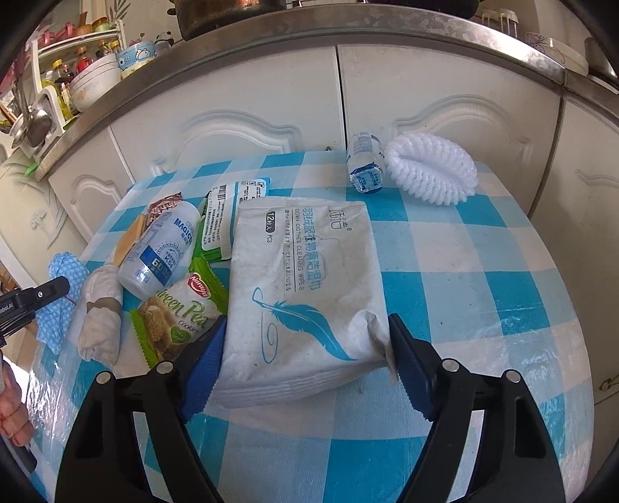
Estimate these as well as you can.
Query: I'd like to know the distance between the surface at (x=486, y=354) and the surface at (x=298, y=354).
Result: 11.9 cm
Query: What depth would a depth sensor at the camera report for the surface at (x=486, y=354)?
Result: 11.0 cm
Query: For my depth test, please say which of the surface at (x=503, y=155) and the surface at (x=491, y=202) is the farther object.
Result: the surface at (x=503, y=155)
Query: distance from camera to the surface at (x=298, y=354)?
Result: 8.9 cm
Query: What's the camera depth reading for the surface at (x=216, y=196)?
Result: 22.5 cm
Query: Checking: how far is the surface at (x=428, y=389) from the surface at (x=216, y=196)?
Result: 23.6 cm
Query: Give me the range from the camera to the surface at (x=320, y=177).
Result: 26.2 cm
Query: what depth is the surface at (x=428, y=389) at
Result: 6.1 cm
